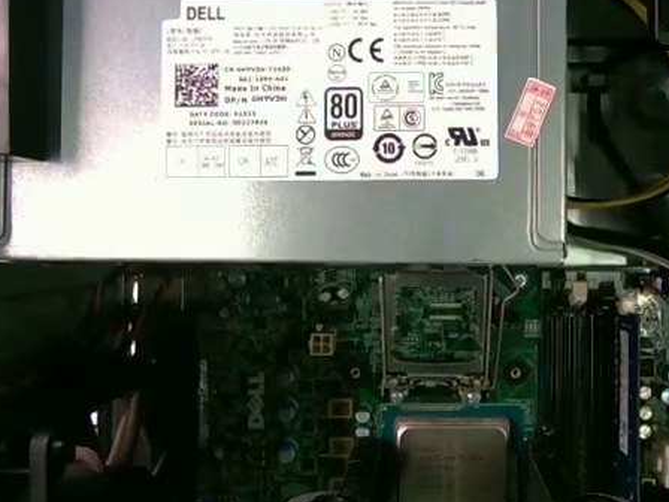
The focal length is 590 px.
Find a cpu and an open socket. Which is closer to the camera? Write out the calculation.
Cpu: pixel (453, 478), depth ≈ 15.0 cm
Open socket: pixel (435, 324), depth ≈ 27.6 cm
Depths: 15.0 < 27.6
Answer: cpu
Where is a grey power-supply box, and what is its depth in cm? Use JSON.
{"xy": [287, 87], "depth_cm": 13.6}
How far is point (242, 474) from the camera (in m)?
0.28
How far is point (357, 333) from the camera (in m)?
0.28
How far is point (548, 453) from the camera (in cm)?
13.8
